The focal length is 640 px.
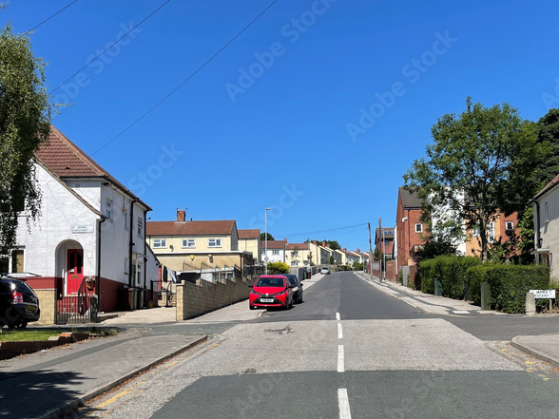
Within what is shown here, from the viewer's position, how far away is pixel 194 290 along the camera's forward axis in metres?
28.1

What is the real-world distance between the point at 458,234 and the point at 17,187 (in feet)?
128

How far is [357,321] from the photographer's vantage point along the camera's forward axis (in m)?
20.8

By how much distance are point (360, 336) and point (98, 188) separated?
1911 centimetres

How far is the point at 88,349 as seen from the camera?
1482 centimetres

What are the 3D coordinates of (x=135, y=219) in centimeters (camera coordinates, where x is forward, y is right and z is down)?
(3761, -823, 54)

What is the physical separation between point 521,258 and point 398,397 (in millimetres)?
41148

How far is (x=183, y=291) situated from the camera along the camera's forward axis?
26410 mm

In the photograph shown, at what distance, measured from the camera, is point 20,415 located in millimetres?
7753

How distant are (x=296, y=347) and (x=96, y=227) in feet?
58.6

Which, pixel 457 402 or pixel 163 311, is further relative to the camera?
pixel 163 311

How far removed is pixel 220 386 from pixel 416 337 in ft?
24.3

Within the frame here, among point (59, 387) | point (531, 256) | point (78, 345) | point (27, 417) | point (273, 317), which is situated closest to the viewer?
point (27, 417)

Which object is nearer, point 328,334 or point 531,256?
point 328,334

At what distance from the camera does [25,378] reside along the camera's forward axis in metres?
10.7

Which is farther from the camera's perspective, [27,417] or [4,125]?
[4,125]

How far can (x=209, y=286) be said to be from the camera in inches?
1265

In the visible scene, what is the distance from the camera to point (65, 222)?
30008 mm

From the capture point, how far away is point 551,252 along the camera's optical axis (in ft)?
118

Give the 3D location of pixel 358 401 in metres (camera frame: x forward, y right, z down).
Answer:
(8.14, 1.02, 2.46)

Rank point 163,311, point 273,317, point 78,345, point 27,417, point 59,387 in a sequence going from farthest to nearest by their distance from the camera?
point 163,311 → point 273,317 → point 78,345 → point 59,387 → point 27,417

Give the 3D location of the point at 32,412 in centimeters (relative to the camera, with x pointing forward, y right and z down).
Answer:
(791, -291, 242)

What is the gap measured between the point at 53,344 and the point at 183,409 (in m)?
8.20
